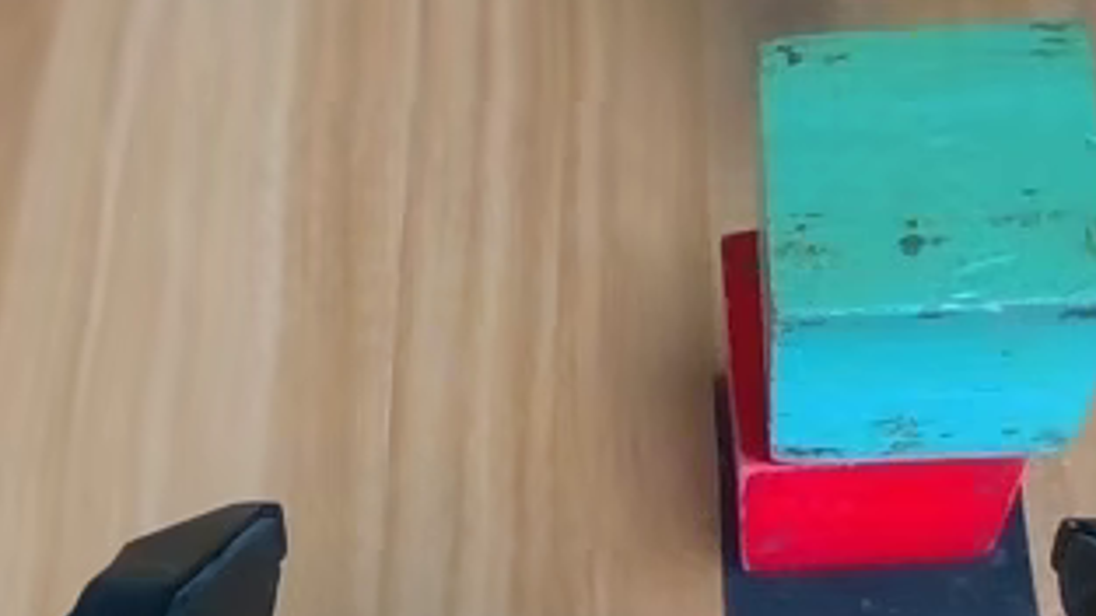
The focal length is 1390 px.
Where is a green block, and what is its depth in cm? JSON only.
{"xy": [943, 229], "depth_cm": 16.6}
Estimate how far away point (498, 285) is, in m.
0.27
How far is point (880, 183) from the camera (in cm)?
17.0
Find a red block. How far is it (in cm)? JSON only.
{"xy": [919, 509], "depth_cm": 21.1}
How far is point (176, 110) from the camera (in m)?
0.29
